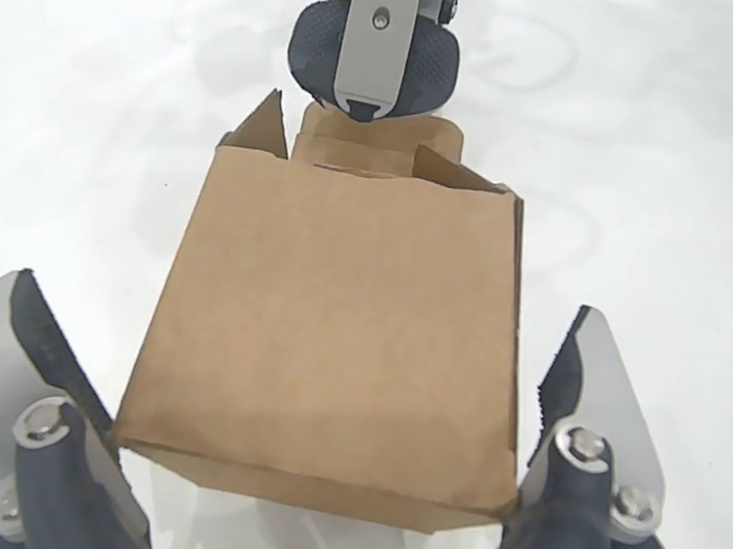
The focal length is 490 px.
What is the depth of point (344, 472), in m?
0.095
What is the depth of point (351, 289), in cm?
10.9
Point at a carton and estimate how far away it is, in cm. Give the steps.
Position in the image: (355, 252)
Endpoints: (169, 271), (518, 343)
Span in pixels = √((518 - 169)² + (343 - 271)²) = 356 px
Actual span ≈ 8.0 cm
Distance from the camera = focal length · actual span / span in pixels = 490 · 8.0 / 356 = 11.0 cm
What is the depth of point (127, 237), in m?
0.213
